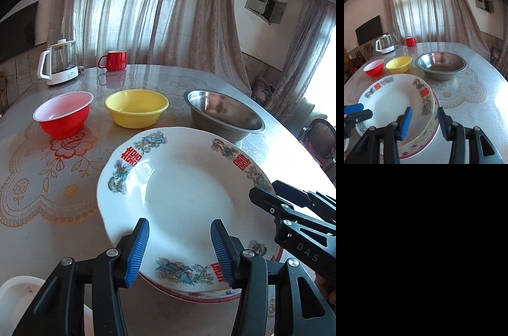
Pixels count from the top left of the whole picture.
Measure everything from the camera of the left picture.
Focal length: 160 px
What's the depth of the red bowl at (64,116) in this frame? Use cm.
18.8 centimeters
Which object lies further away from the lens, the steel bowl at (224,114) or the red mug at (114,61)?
the red mug
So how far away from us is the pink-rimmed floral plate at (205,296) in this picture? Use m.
0.090 meters
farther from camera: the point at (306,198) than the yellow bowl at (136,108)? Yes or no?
no
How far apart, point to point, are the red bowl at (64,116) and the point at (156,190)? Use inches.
6.9 inches
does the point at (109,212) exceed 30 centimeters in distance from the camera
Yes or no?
no
